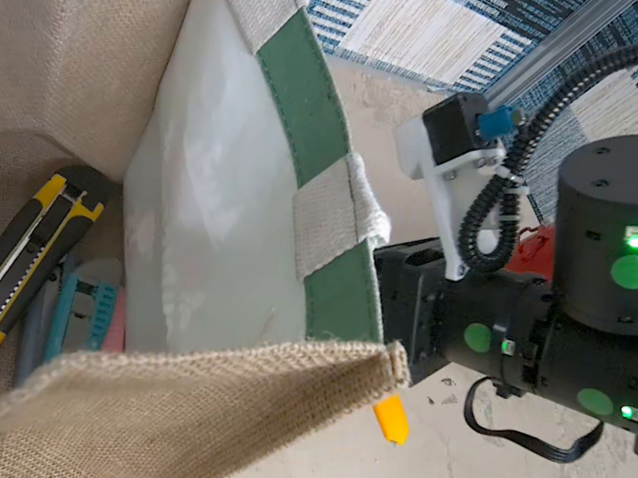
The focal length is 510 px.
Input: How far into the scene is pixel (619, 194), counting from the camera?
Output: 210 mm.
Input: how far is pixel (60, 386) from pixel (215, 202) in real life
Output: 148 mm.
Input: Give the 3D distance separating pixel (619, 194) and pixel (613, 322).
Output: 53 mm.
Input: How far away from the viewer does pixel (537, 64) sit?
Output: 856 mm.
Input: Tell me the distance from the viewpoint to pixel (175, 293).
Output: 265 mm.
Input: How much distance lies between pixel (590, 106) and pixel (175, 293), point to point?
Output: 817 mm.
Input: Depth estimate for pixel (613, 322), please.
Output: 227 mm.
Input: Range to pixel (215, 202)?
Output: 243 mm.
